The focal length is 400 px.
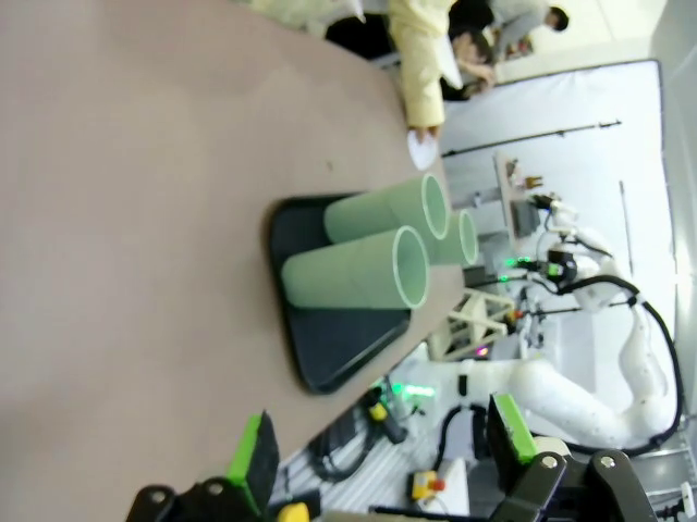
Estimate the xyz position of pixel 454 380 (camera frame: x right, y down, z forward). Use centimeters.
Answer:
(26.5, 28.6, 96.2)

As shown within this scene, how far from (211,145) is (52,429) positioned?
12.73 inches

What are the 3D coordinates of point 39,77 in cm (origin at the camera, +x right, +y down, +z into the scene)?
(-26.5, -16.2, 23.4)

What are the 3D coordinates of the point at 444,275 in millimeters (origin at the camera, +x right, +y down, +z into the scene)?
(235, 20, 973)

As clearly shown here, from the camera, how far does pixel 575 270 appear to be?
35.20 inches

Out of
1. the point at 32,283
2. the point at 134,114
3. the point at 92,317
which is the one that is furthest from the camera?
the point at 134,114

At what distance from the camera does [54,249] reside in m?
0.253

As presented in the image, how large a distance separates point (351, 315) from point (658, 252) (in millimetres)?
3367

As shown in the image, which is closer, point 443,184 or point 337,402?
point 337,402

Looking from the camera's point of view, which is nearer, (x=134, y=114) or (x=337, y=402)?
(x=134, y=114)

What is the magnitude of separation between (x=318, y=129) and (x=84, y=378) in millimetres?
468

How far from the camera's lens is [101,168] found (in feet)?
0.959

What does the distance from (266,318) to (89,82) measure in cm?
31.8

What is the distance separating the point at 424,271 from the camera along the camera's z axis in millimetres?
449

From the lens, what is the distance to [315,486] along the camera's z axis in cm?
69.0

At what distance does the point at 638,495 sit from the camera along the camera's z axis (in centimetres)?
7.0

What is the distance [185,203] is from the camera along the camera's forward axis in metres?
0.370

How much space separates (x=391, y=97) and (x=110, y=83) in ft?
2.140

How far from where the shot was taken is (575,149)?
8.373ft

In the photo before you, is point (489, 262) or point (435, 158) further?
point (489, 262)

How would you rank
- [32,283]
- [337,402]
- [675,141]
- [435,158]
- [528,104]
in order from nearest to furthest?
[32,283] → [337,402] → [435,158] → [528,104] → [675,141]

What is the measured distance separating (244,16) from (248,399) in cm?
49.3

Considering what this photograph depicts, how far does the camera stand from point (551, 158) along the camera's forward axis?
2.630m
